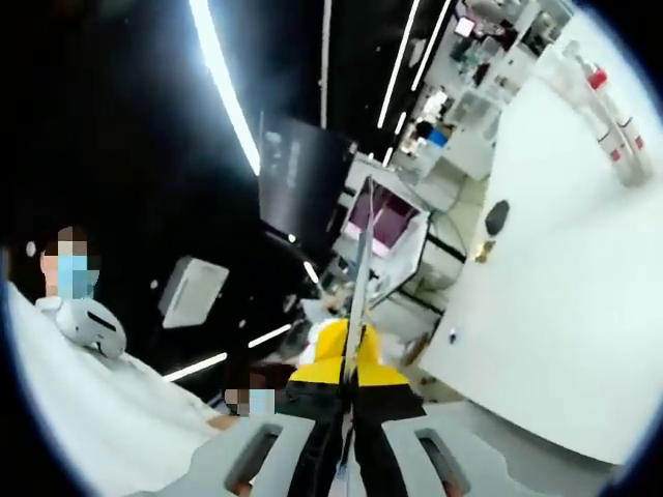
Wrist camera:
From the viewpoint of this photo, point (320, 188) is 0.7 m away.
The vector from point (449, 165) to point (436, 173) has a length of 0.3 m.
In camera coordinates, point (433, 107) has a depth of 4.0 m.
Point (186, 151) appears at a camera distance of 1.5 m.
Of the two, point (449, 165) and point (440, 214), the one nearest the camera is point (449, 165).
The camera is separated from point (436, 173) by 3.2 m.
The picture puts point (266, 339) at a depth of 4.7 m.
